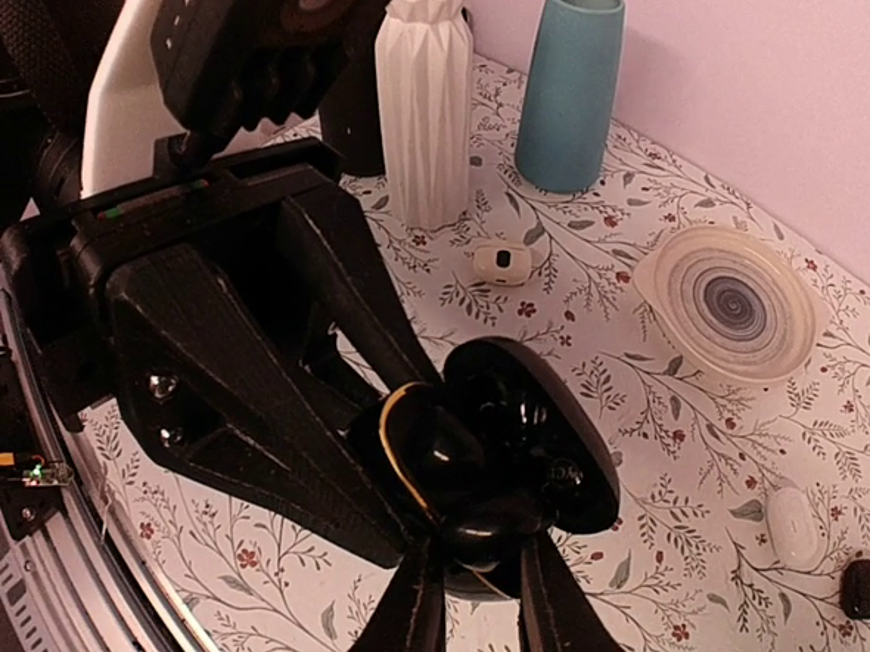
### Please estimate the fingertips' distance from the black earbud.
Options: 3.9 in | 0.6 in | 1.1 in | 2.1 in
0.6 in

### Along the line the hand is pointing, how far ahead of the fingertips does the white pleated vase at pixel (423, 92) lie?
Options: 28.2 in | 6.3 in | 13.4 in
13.4 in

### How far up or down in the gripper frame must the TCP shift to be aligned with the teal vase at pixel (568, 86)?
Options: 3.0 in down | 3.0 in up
3.0 in up

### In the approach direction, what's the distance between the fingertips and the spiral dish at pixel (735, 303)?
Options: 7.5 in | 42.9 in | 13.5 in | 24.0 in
13.5 in

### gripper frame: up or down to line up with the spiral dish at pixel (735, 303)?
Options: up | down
down

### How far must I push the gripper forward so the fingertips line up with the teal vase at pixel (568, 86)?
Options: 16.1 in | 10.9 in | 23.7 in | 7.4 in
16.1 in

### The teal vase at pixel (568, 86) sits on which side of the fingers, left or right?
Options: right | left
right

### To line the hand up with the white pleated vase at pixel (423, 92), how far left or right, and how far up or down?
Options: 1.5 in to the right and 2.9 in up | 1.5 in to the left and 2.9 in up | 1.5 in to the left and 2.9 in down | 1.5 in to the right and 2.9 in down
1.5 in to the left and 2.9 in up

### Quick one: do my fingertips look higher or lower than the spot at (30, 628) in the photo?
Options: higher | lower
higher

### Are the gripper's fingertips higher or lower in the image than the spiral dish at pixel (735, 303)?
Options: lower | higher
lower

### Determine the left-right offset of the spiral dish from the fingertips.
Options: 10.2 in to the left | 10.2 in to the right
10.2 in to the right

